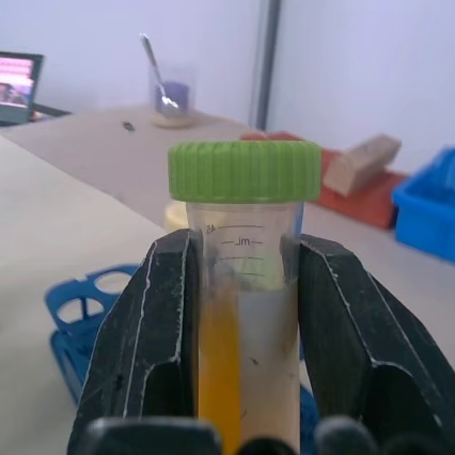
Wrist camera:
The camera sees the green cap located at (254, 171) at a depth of 8.0 centimetres.
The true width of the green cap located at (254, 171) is 1.2 centimetres.
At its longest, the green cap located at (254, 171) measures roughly 3.1 centimetres.
